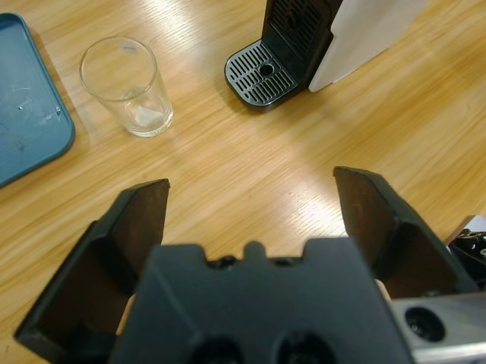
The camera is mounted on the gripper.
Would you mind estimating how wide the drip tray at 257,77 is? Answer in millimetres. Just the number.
74
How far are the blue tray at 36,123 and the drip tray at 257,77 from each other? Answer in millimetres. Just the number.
281
